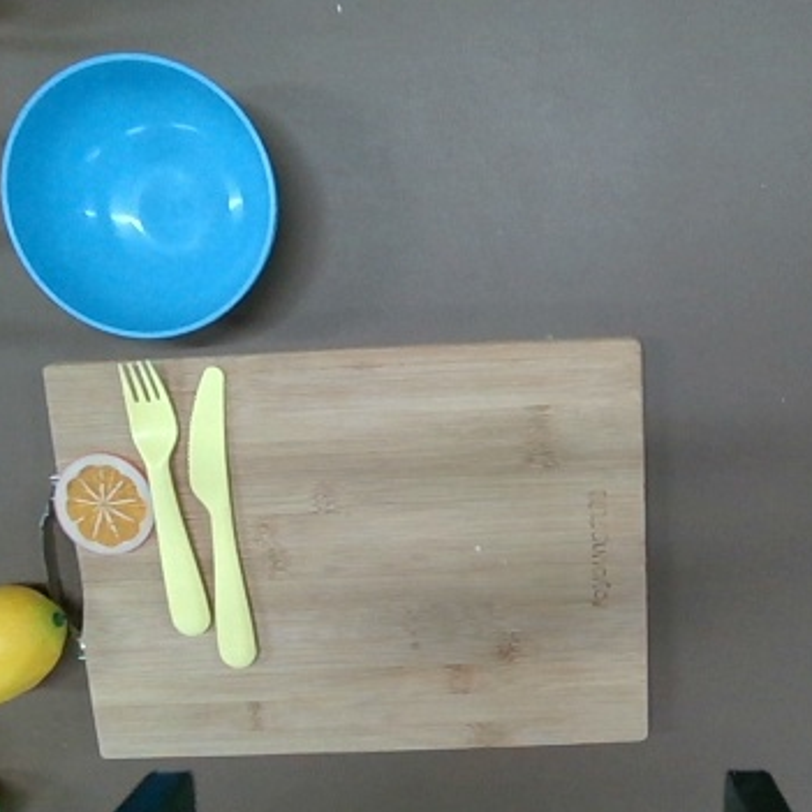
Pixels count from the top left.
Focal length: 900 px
**Question:** open gripper how much for the orange @ (102, 498)? (Unit: centimeters) Roughly is fine.
**Answer:** I'd put it at 5cm.

